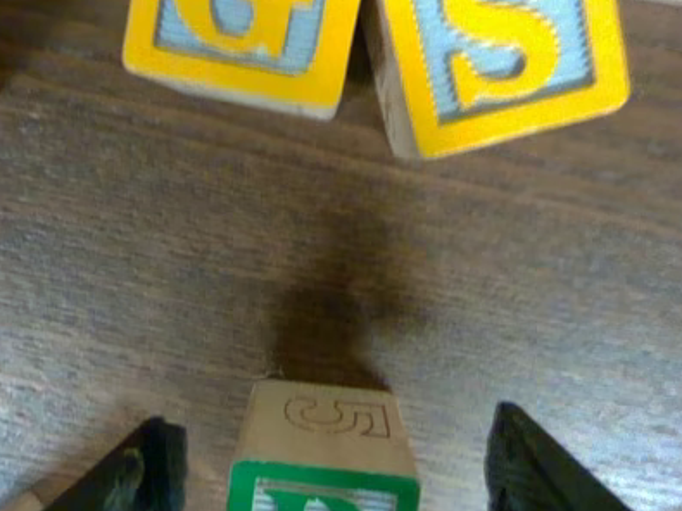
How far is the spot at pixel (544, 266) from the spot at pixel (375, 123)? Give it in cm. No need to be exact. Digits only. 4
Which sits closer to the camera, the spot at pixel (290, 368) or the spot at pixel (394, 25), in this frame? spot at pixel (394, 25)
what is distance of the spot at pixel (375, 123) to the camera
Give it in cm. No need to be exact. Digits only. 11
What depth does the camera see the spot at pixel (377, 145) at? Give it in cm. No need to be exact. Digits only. 11
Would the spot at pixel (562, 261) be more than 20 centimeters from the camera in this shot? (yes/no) No.
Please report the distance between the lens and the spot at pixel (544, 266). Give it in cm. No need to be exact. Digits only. 12
